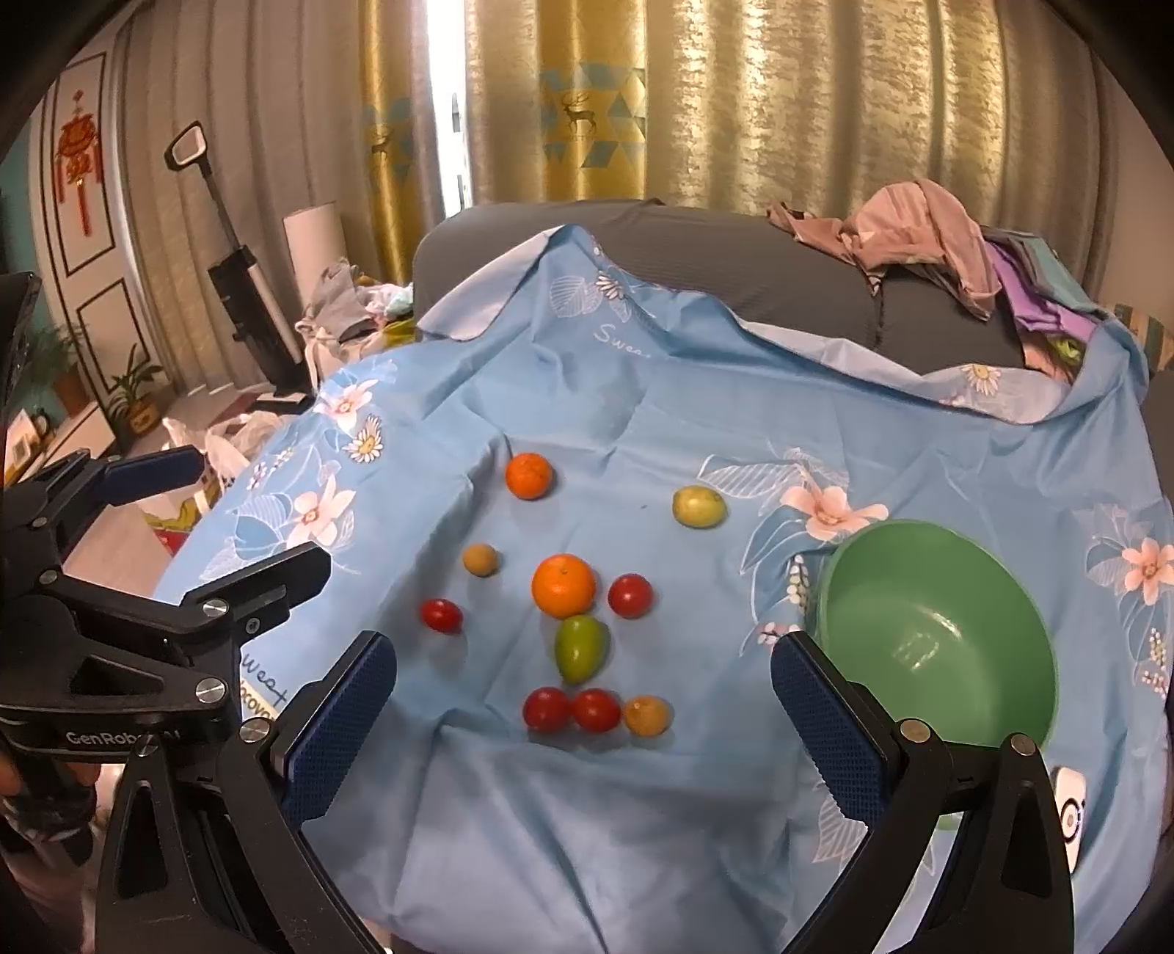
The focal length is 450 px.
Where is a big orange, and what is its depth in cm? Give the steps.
Position in the image: (560, 588)
Opposite edges: (532, 594), (594, 577)
Size in the image = √((594 − 532)² + (594 − 577)²) = 64 px
Actual size ≈ 4.4 cm
Depth = focal length × actual size / size in the image = 450 × 4.4 / 64 = 30.9 cm
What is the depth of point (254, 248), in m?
1.064
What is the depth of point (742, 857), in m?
0.179
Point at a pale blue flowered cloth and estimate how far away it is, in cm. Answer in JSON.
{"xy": [470, 836], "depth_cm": 19.7}
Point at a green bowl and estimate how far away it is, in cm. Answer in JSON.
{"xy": [919, 617], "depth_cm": 28.2}
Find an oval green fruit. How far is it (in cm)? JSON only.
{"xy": [580, 641], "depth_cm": 27.8}
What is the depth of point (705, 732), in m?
0.243
